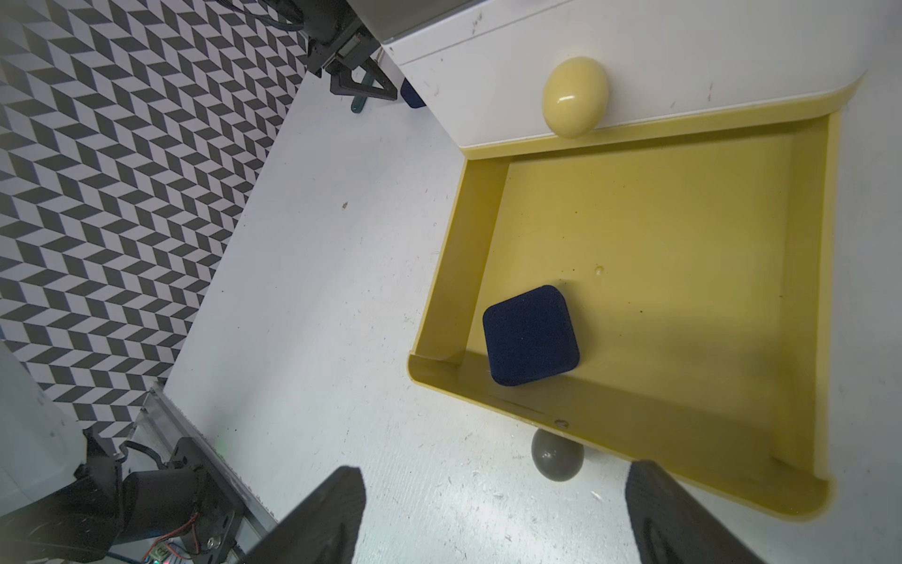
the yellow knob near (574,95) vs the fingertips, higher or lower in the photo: higher
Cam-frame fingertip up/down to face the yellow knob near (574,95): up
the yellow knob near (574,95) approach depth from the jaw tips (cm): 9.1
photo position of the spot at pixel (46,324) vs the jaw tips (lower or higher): higher
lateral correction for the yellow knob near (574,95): right
